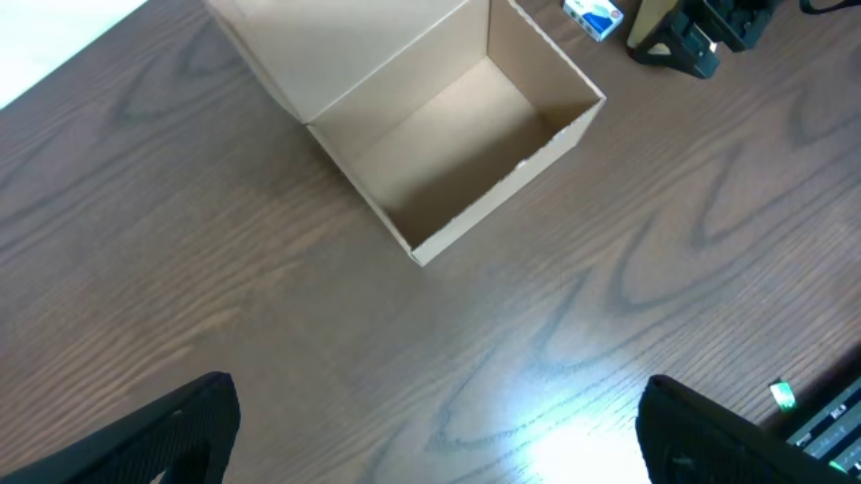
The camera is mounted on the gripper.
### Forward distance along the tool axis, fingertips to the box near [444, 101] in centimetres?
39.1

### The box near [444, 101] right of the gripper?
Yes.

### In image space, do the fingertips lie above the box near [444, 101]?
No.

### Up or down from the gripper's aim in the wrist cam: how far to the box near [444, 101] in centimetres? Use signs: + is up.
0.5

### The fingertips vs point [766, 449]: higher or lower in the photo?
Higher.

